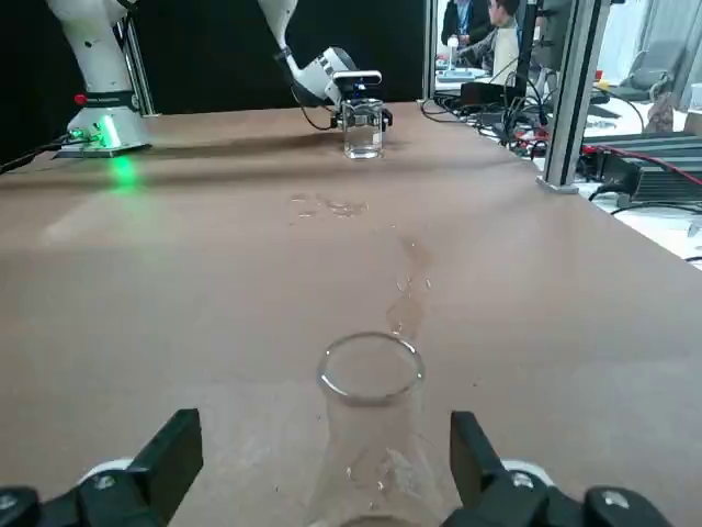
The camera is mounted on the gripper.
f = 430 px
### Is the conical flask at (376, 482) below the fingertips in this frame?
yes

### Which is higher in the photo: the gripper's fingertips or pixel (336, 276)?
pixel (336, 276)

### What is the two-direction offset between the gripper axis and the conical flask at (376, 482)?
right by 0.023 meters; down by 0.091 meters

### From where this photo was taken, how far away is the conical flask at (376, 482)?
0.260 meters

